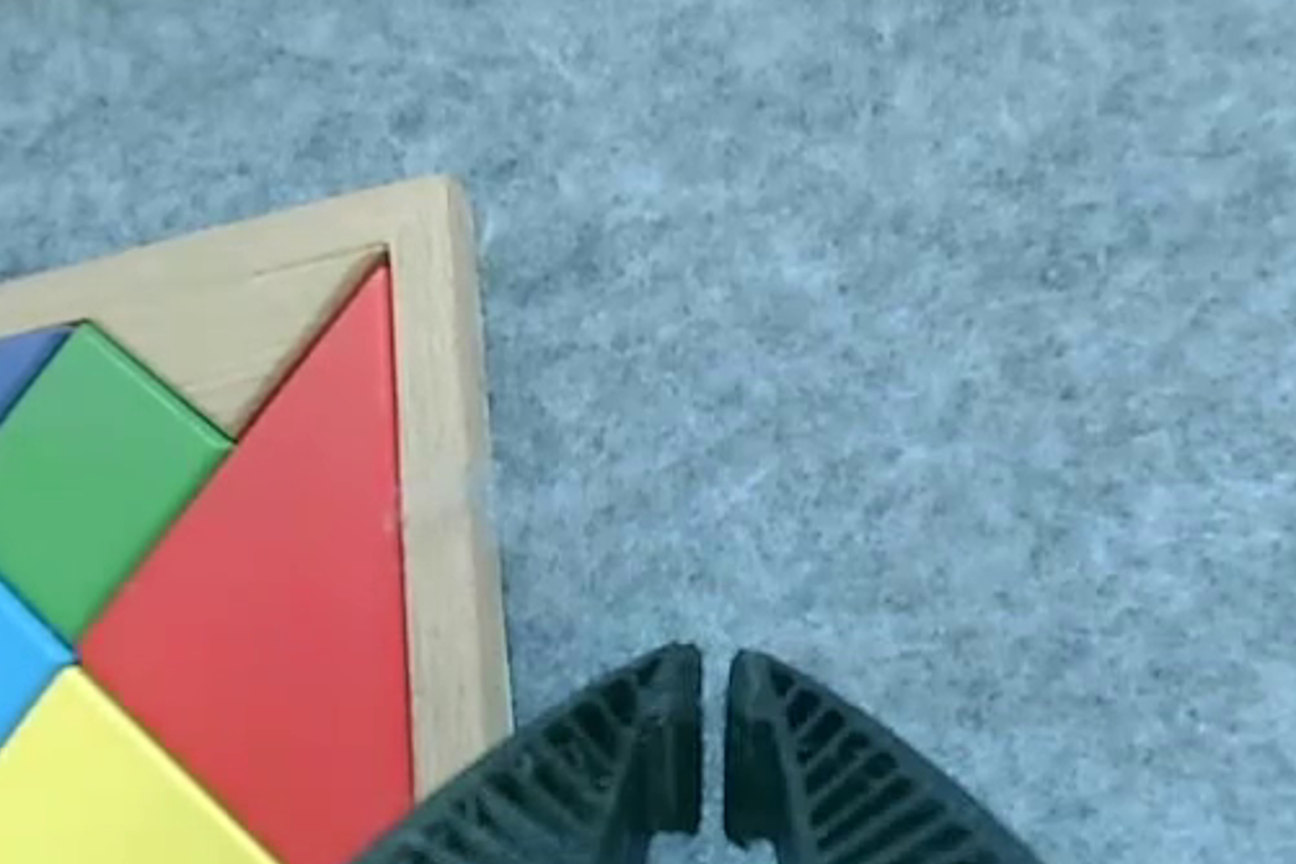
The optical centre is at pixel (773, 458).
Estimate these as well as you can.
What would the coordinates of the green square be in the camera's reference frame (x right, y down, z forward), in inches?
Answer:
(-3.8, 0.0, 6.6)
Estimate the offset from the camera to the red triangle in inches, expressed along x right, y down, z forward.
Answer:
(-2.7, 1.0, 6.2)
